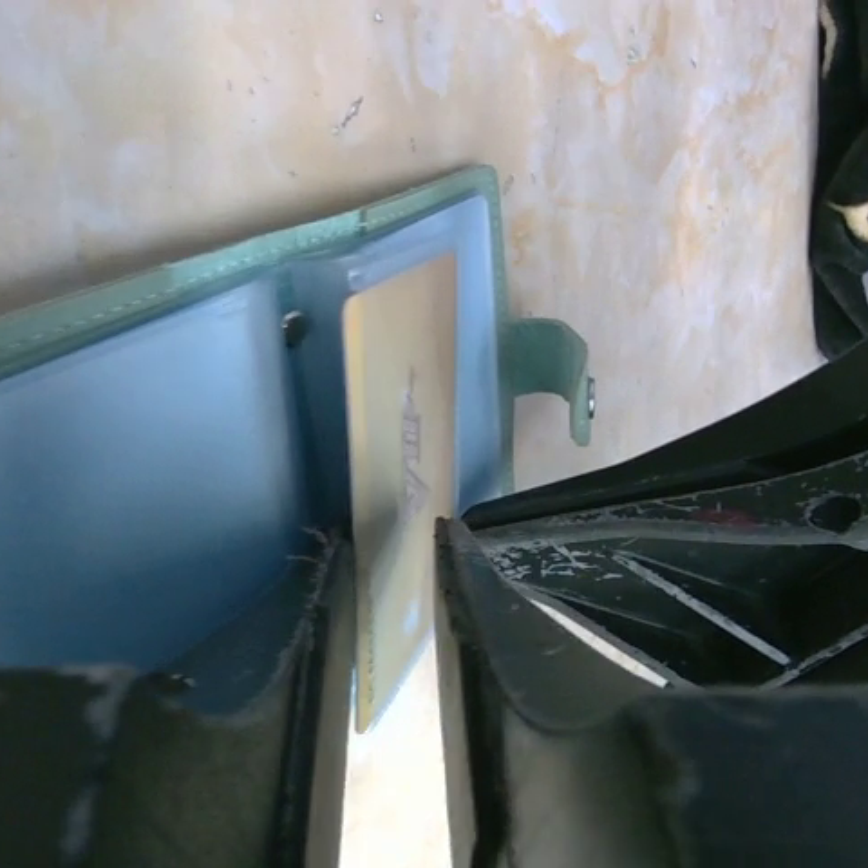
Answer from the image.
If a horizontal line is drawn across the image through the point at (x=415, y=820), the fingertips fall above it.
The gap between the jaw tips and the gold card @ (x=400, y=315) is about 42 mm.
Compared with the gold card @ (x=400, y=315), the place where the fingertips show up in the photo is lower.
